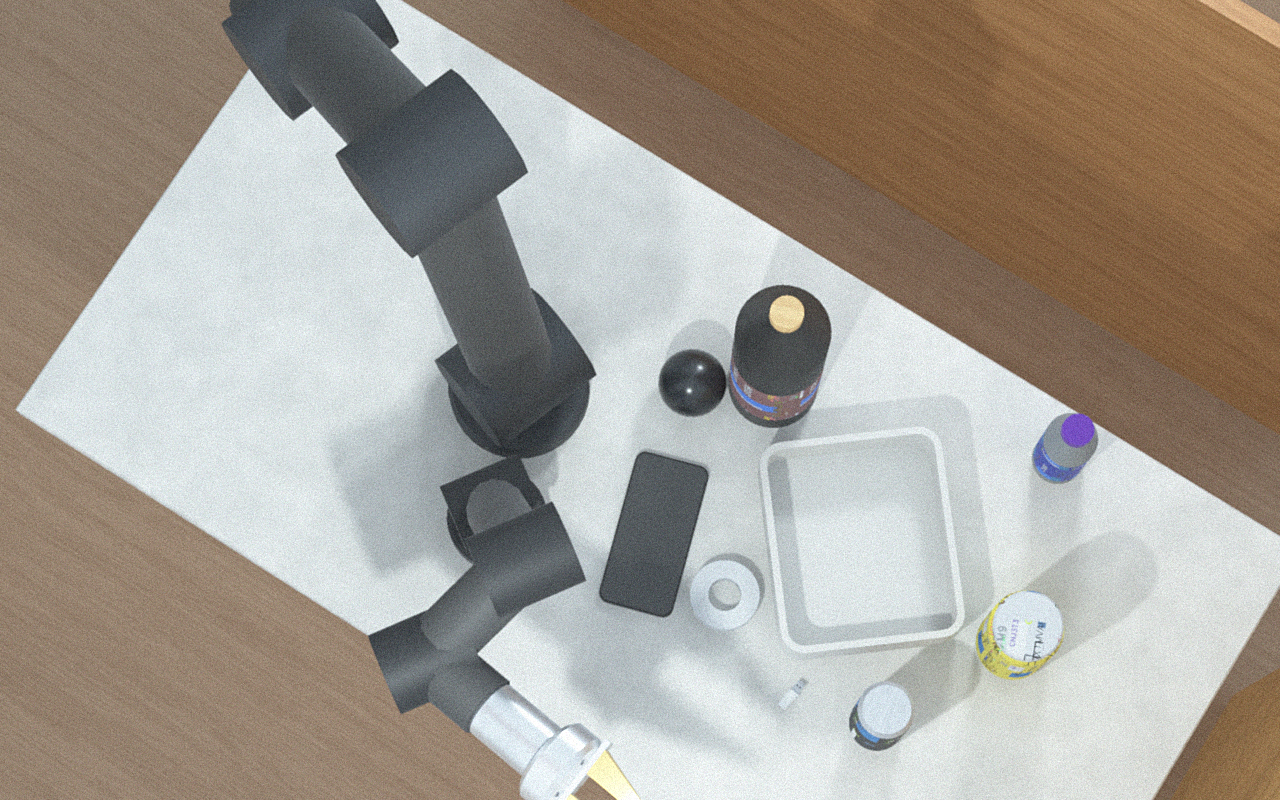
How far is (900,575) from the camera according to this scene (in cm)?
302.6

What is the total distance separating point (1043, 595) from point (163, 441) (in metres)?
0.867

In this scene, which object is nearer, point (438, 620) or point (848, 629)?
point (438, 620)

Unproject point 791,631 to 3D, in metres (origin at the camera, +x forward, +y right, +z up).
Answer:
(3.015, 0.146, -0.223)

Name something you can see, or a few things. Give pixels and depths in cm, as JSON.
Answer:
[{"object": "can", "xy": [881, 716], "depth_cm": 286.8}, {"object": "bottle", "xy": [1065, 448], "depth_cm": 292.4}]

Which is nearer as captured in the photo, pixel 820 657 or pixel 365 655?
pixel 820 657

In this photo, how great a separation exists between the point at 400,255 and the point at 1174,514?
800 mm

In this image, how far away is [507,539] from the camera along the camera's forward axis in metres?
2.604

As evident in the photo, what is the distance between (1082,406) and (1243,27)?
1151 millimetres

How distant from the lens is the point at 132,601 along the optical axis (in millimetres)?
3914

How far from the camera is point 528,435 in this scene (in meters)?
3.021

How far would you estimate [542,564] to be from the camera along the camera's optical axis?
2598 millimetres

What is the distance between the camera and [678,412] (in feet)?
9.916

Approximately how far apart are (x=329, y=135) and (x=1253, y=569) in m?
1.004

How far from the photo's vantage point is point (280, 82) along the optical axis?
8.719 feet

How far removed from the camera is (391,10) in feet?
10.315

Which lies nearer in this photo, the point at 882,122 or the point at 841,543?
the point at 841,543

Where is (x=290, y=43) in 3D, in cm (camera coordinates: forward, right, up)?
(264.7, -29.6, 30.2)
